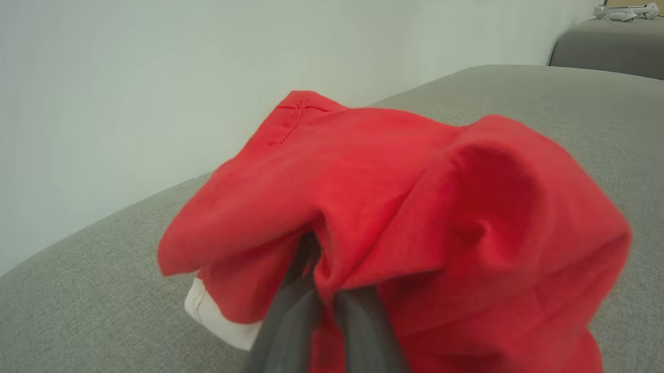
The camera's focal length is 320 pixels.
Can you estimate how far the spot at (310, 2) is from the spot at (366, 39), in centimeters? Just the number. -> 12.1
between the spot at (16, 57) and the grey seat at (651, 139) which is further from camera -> grey seat at (651, 139)
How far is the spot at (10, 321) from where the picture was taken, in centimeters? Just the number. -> 17.0
